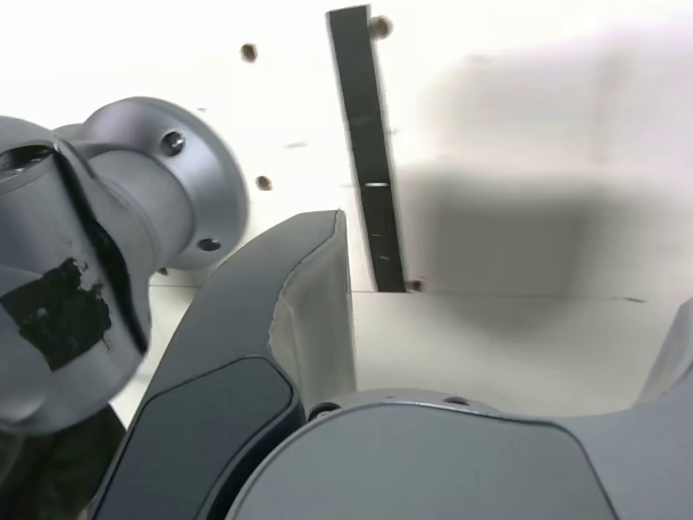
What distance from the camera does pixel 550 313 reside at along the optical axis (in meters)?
0.243

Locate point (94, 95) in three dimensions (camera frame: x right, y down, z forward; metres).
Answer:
(-0.139, -0.091, 0.240)

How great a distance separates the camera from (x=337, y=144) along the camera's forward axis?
220mm

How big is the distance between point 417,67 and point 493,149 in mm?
50

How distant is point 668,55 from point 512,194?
7.7 cm

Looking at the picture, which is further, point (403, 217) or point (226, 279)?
point (403, 217)

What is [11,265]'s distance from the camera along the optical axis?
0.150 meters

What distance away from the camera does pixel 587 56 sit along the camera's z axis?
174mm

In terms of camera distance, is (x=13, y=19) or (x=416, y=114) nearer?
(x=416, y=114)

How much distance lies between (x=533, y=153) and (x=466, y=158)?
2.9 centimetres

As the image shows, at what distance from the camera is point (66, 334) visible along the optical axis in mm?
170

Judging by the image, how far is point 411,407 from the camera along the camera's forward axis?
6.1 cm

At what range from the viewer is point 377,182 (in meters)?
0.226

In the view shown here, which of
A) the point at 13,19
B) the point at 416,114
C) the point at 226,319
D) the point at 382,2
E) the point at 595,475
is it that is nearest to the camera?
the point at 595,475

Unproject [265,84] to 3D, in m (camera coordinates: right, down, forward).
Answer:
(-0.039, -0.085, 0.213)

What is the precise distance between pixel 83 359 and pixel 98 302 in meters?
0.024

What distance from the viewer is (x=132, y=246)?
19.6 centimetres
